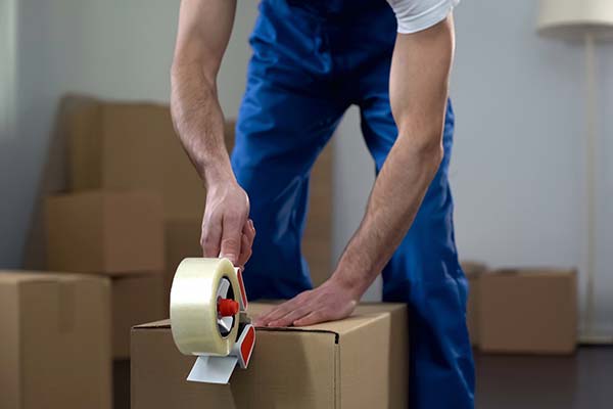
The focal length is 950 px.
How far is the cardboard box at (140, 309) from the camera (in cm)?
334.2
